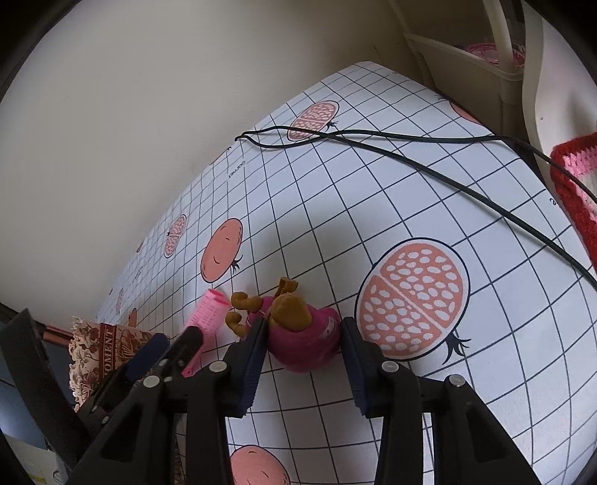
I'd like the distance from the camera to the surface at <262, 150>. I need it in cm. 25.1 cm
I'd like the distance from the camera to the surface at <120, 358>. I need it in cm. 16.6 cm
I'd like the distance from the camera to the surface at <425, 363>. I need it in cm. 9.7 cm
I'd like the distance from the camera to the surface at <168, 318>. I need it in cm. 24.9 cm
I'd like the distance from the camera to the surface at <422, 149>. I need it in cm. 13.6 cm
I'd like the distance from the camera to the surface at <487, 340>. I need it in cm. 8.2 cm
